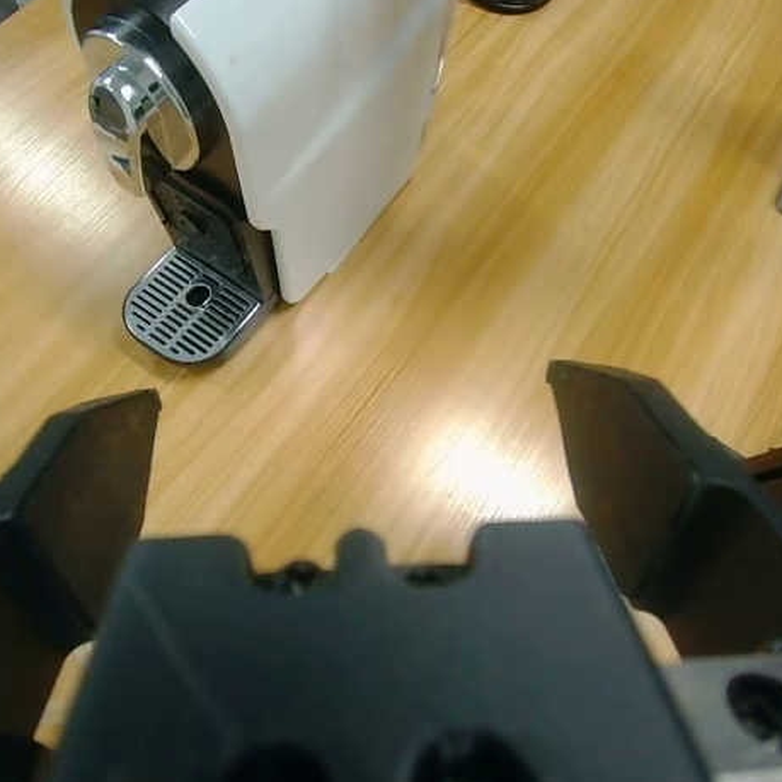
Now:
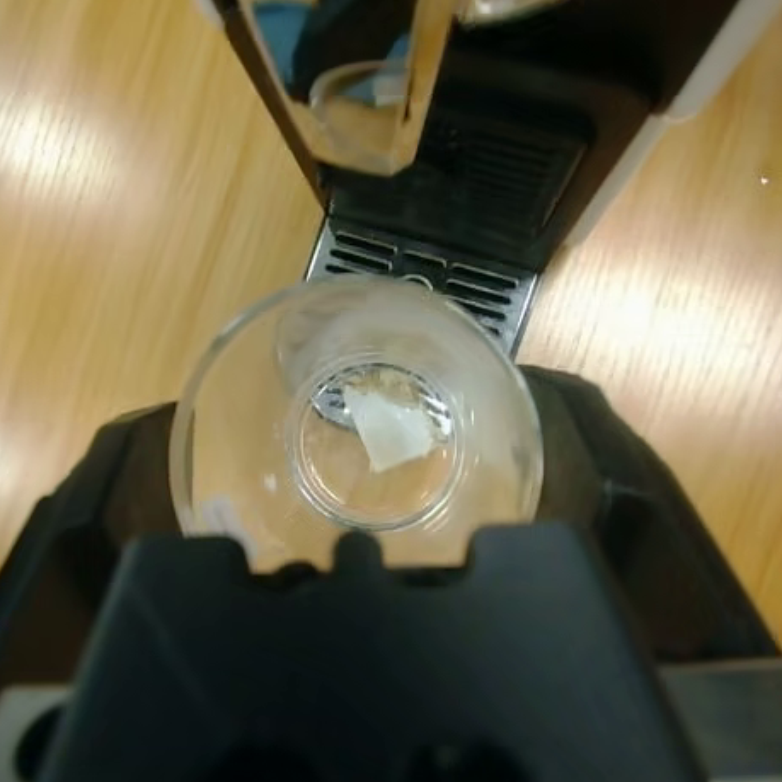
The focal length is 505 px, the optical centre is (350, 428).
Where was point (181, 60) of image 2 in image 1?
hidden
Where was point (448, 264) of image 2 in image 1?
[222, 285]
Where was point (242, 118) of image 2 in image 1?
hidden
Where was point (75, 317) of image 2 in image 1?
[21, 252]
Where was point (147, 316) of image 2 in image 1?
[63, 264]
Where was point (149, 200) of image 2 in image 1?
[92, 211]
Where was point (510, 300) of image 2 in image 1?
[244, 309]
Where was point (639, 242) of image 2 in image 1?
[324, 314]
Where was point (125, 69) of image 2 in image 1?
hidden
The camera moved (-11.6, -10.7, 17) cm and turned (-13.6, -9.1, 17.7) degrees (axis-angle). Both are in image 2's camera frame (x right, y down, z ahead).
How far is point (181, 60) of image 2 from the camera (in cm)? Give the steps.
In image 1: hidden, so can't triangulate
Depth ~ 23.6 cm
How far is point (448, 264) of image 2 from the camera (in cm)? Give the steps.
In image 1: (222, 285)
Lens distortion: small
Without the rotation = (222, 285) rotated by (13.6, 9.1, -17.7) degrees = (238, 191)
Disparity in x = 238 - 448 = -210 px
Pixels from centre = 238 - 350 = -112 px
Depth = (focal length * move right - pixels from centre * move ahead) / disparity = (505 * (-11.6) - (-112) * 17) / (-210) = (-5858 - (-1904)) / (-210) = -3954 / (-210) = 18.8 cm
